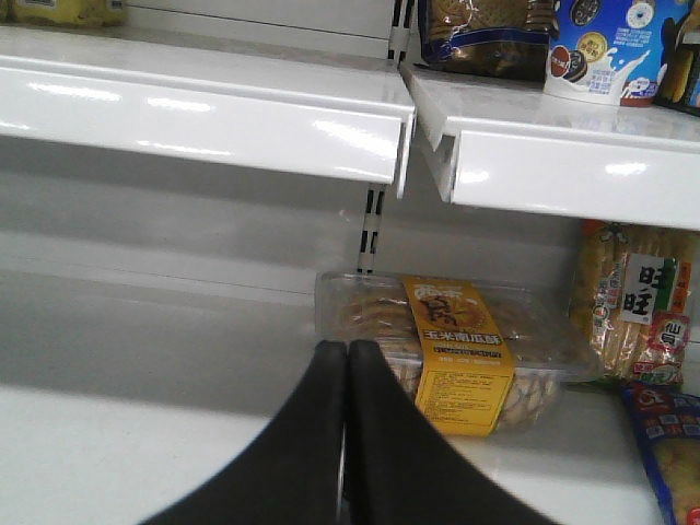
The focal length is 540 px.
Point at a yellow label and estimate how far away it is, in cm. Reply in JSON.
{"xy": [467, 361], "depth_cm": 42.7}
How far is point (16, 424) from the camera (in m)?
0.440
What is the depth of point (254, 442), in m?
0.077
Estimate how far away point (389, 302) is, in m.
0.510
